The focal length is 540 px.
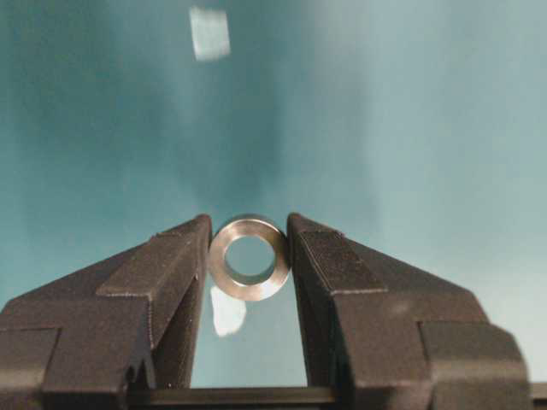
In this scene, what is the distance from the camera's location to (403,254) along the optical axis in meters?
0.185

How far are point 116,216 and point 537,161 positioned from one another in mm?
142

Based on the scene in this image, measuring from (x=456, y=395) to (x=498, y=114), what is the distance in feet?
0.448

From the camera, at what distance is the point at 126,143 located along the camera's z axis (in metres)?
0.180

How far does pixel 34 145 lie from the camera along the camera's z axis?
0.589ft

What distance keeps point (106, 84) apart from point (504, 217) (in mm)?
140

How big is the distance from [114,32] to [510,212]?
0.144 meters

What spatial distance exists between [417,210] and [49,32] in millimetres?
134

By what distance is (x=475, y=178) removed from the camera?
0.182 metres

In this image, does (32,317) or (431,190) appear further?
(431,190)

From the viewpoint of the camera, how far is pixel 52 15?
0.565 feet

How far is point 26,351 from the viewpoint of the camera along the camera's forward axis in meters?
0.070

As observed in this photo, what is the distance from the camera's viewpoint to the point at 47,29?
173mm

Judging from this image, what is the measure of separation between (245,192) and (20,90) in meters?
0.080

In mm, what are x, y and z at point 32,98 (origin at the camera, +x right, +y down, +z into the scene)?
(-75, -34, 177)

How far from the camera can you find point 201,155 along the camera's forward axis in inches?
7.12

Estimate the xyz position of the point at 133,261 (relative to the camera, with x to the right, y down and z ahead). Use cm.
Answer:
(-2.4, 1.1, 10.1)

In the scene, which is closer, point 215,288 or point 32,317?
point 32,317

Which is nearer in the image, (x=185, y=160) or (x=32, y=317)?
(x=32, y=317)

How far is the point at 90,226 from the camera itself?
0.183 metres

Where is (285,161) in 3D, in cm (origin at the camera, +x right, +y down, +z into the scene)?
(0.8, -1.3, 18.1)
